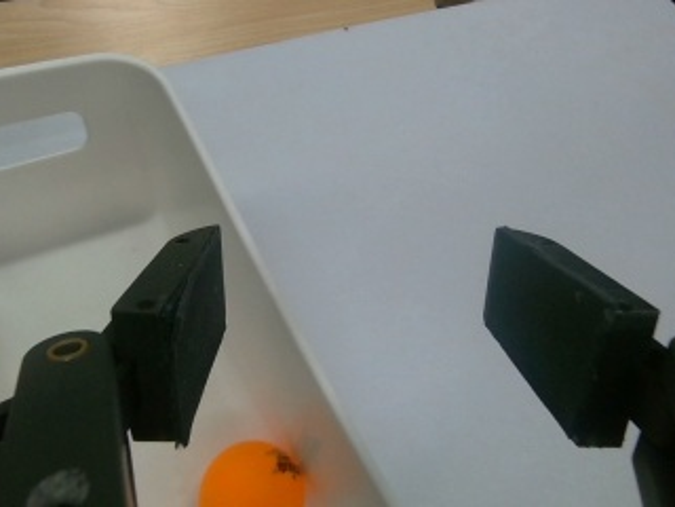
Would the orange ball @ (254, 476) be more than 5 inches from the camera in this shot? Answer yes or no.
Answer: Yes.
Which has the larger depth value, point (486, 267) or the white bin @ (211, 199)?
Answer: Point (486, 267) sits farther back.
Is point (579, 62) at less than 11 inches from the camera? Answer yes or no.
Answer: No.
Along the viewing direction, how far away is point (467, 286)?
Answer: Its depth is about 11.0 inches.
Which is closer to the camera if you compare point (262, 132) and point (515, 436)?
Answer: Point (515, 436) sits closer.
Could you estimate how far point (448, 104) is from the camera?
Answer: It's about 13.7 inches away.
